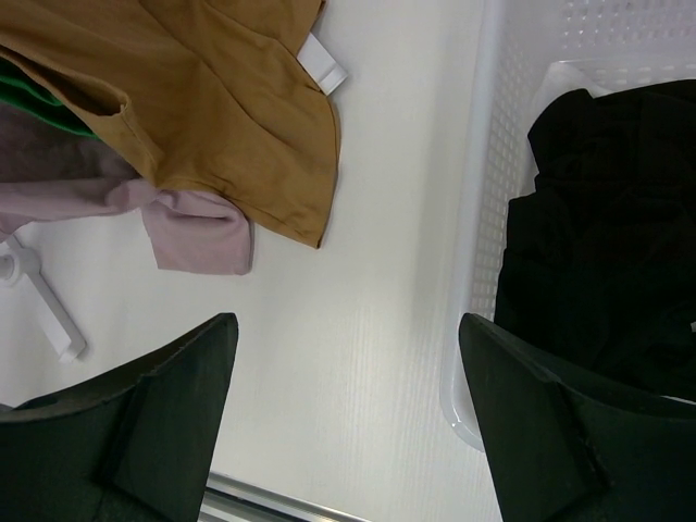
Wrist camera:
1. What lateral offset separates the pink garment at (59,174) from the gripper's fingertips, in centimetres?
Left by 28.9 cm
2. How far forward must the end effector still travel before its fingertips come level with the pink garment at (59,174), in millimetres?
~260 mm
